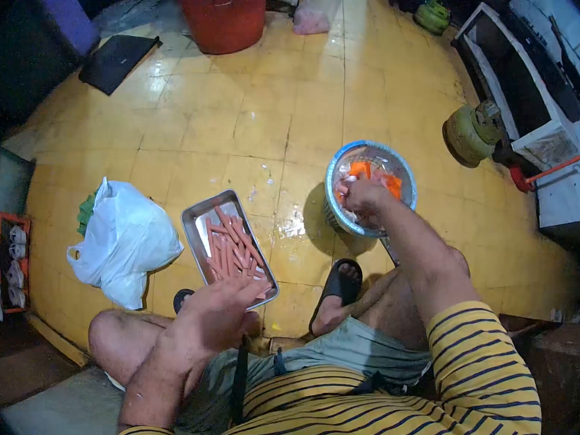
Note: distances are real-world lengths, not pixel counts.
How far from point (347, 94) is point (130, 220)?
91.9cm

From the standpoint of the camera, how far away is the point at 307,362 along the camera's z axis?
364 millimetres

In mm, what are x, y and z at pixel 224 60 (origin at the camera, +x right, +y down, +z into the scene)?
(-296, -705, 825)

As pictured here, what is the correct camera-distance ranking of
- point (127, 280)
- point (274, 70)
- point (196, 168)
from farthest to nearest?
point (274, 70) → point (196, 168) → point (127, 280)

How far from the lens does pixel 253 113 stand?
2.601 feet

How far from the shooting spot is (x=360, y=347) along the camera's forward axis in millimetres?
367

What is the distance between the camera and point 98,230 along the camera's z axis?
543 millimetres

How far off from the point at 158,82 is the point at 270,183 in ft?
2.43

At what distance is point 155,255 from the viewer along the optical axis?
592 millimetres

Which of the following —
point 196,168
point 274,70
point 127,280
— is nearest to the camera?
point 127,280

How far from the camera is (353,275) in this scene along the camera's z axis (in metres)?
0.69

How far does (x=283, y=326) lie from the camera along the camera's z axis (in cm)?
67.7

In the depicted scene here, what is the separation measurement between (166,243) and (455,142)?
1.17 meters

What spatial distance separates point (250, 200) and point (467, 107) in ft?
3.11

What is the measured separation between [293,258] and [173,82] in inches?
35.29

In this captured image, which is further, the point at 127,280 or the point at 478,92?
the point at 478,92

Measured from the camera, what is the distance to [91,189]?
70.5cm

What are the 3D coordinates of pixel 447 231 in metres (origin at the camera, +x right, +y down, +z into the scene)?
(0.611, 0.055, 0.744)

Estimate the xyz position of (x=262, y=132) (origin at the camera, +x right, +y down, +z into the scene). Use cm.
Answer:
(-10.0, -30.5, 77.9)

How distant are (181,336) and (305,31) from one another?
1.27 metres

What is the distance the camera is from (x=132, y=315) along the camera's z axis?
1.085 ft

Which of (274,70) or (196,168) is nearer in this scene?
(196,168)

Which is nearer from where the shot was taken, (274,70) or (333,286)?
(333,286)
